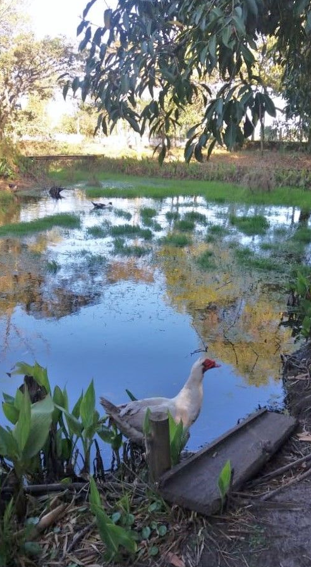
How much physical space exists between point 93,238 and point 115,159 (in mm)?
15568

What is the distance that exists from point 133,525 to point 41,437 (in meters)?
0.66

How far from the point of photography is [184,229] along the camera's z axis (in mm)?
11425

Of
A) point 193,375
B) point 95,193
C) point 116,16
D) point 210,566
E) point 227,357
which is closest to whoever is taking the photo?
point 210,566

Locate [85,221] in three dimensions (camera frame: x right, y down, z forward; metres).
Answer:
(-1.66, -1.48, 12.12)

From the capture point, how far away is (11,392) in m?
4.54

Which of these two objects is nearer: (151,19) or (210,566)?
(210,566)

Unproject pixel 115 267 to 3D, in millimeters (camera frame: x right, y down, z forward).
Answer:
(-660, -254, 8360)

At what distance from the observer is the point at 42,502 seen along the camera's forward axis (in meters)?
2.77

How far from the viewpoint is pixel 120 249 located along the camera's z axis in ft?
31.1

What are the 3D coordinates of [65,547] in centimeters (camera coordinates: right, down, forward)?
(-44, 130, 248)

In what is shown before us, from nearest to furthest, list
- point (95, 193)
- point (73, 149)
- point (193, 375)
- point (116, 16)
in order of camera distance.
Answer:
1. point (116, 16)
2. point (193, 375)
3. point (95, 193)
4. point (73, 149)

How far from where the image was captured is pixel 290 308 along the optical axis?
6512 mm

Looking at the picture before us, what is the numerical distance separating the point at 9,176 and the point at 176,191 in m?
6.44

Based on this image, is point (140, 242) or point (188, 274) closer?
point (188, 274)

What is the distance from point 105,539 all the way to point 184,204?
513 inches

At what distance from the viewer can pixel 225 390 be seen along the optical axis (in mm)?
4695

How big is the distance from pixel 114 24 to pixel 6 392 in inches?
122

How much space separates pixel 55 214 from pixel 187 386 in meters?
9.80

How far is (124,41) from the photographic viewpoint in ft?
9.93

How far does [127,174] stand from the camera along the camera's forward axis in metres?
23.0

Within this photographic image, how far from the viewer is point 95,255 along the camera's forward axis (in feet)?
29.4

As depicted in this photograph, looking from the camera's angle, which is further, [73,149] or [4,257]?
[73,149]
